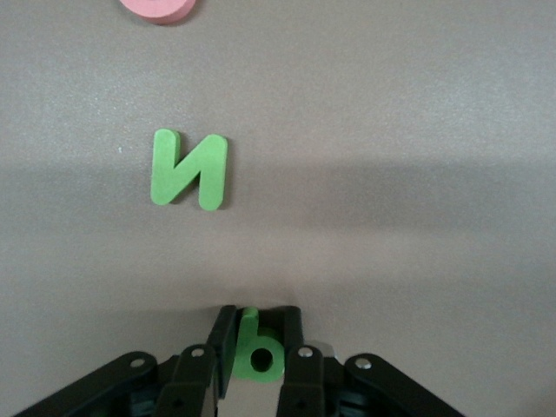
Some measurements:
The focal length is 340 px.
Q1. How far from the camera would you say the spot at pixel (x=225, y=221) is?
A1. 0.151 metres

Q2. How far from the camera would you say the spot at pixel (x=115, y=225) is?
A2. 0.151 metres

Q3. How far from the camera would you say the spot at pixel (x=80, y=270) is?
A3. 0.155 metres

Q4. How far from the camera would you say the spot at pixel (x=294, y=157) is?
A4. 0.146 metres

